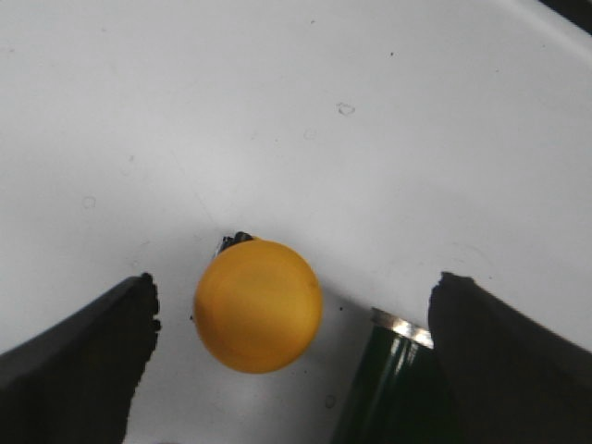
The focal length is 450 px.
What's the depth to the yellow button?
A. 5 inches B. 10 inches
A
